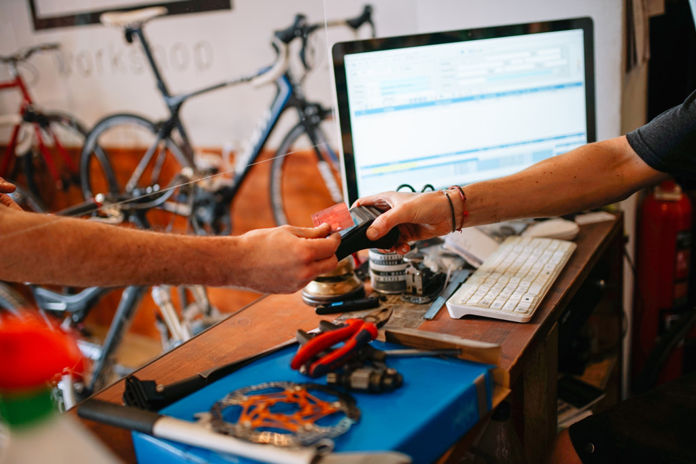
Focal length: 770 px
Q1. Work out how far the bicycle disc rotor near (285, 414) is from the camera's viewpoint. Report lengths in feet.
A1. It's 2.8 feet away.

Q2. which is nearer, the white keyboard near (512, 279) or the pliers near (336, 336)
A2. the pliers

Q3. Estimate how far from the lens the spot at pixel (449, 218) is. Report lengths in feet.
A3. I'd say 4.2 feet.

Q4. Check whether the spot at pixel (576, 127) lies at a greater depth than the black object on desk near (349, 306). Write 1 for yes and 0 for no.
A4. 1

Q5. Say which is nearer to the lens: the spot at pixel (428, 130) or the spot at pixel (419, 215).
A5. I'd say the spot at pixel (419, 215).

